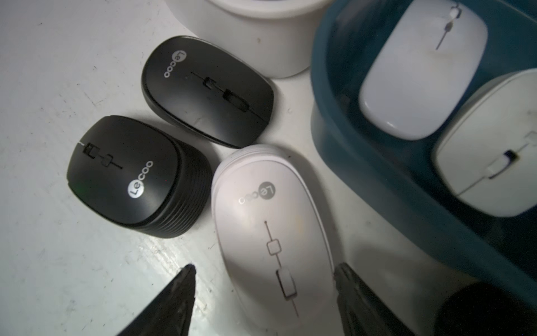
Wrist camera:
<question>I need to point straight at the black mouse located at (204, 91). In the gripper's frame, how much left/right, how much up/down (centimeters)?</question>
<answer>left 4.0 and up 7.4</answer>
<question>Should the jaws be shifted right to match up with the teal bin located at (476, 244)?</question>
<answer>yes</answer>
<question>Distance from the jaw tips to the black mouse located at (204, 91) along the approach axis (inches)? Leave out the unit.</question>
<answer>2.4</answer>
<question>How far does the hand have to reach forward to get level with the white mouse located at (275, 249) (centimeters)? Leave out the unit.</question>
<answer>0.5</answer>
